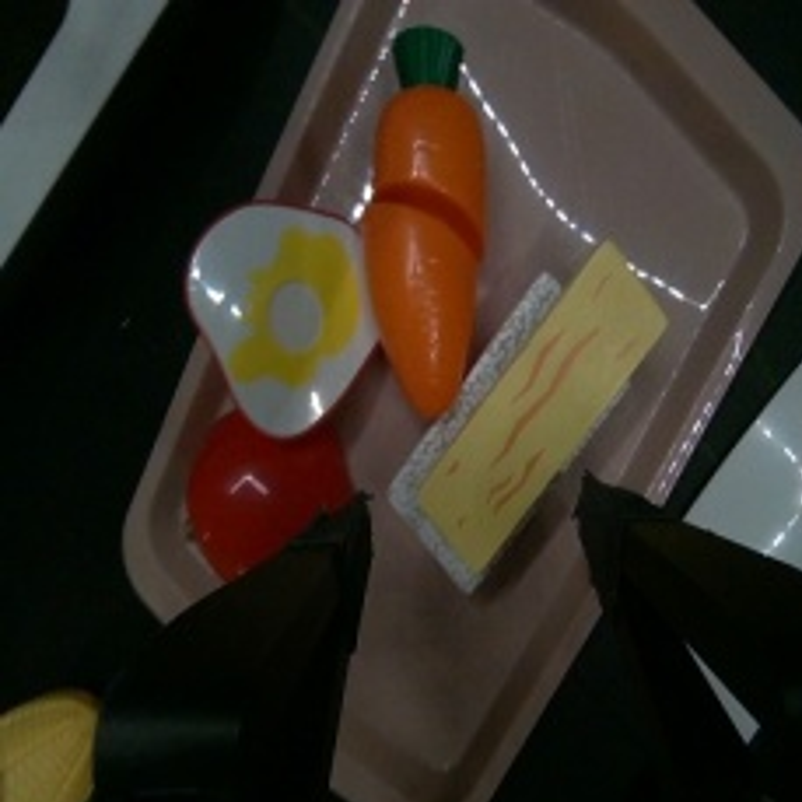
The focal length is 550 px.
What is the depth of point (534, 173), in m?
0.177
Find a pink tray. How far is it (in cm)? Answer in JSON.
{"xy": [754, 176], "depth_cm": 16.8}
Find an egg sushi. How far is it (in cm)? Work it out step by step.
Pixel: (530, 415)
Endpoints: (474, 371), (579, 447)
Apparent size = sqrt((579 - 474)**2 + (447 - 371)**2) = 130 px
True size ~ 3.4 cm
Distance from the camera = focal length * true size / apparent size = 550 * 3.4 / 130 = 14.4 cm
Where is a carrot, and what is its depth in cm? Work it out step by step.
Pixel: (429, 229)
Endpoints: (362, 224), (485, 224)
Apparent size = 485 - 362 = 123 px
True size ~ 3.4 cm
Distance from the camera = focal length * true size / apparent size = 550 * 3.4 / 123 = 15.2 cm
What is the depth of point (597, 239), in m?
0.176
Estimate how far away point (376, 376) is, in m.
0.185
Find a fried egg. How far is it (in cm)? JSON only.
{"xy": [288, 295], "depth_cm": 16.0}
